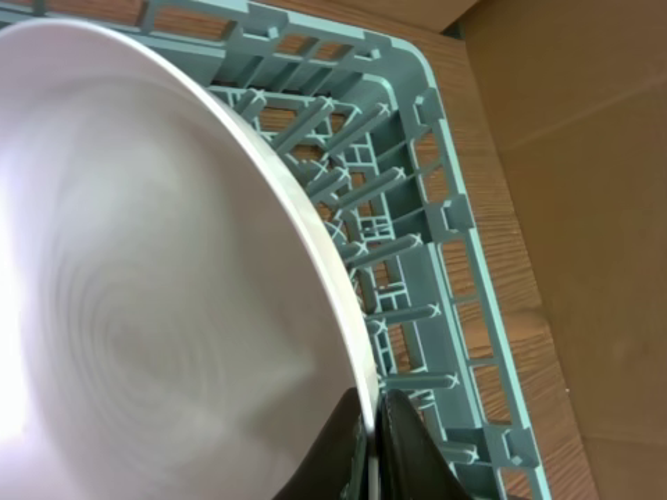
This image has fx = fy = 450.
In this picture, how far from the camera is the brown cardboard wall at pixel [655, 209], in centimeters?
42.2 cm
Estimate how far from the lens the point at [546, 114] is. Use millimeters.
502 mm
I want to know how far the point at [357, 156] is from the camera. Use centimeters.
42.1 cm
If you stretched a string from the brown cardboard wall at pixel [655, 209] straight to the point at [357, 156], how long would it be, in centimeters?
30.2 cm
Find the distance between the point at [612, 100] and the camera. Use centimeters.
44.2 cm
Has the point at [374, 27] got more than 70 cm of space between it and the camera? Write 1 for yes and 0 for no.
0
